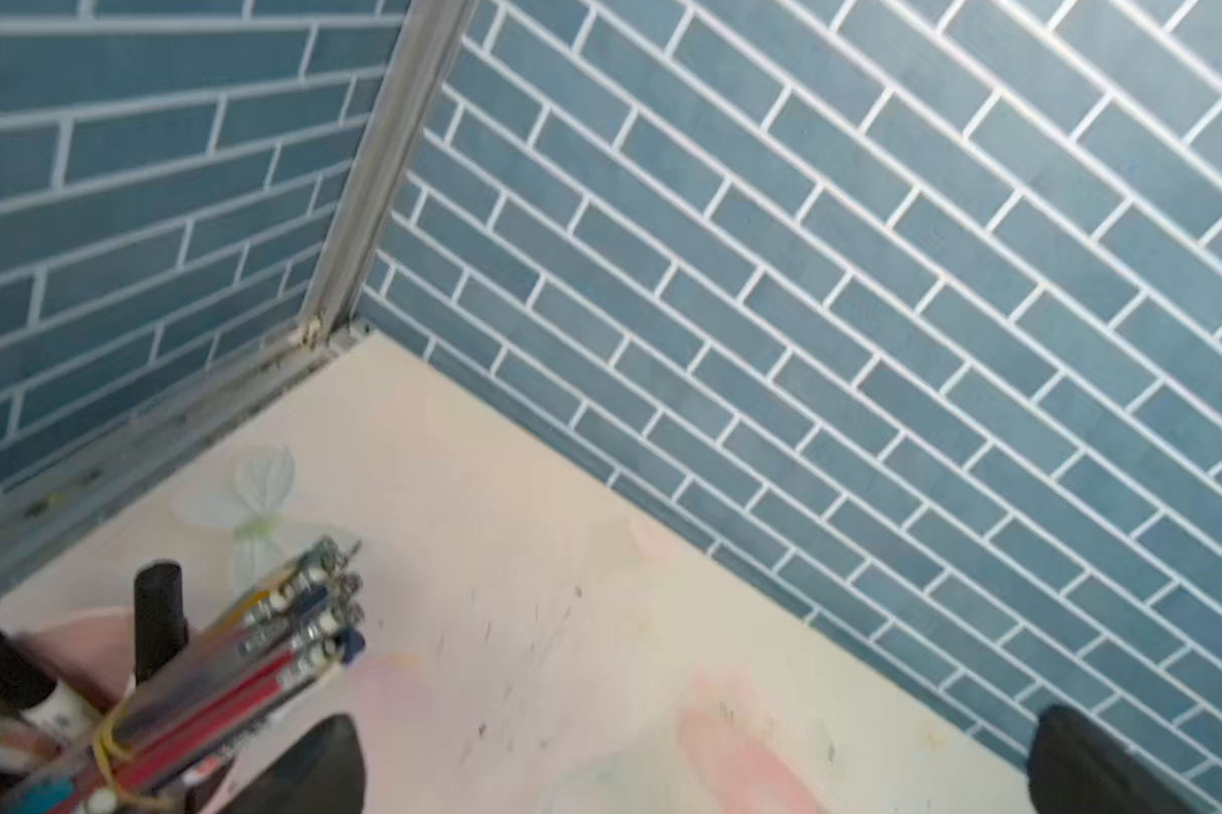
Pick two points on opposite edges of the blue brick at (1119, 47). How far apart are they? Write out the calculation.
Physical span ≈ 11.7 cm
Opposite edges: (1072, 7), (1201, 116)
Apparent span = √((1201 - 1072)² + (116 - 7)²) = 169 px
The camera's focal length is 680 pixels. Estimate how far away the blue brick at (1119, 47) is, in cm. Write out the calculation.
Distance = focal length × physical span / apparent span = 680 × 11.7 / 169 = 47.1 cm
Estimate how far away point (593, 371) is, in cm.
63.9
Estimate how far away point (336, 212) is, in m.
0.586
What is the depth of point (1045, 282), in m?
0.537
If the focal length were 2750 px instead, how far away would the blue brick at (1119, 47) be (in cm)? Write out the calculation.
Distance = focal length × physical span / apparent span = 2750 × 11.7 / 169 = 190.4 cm
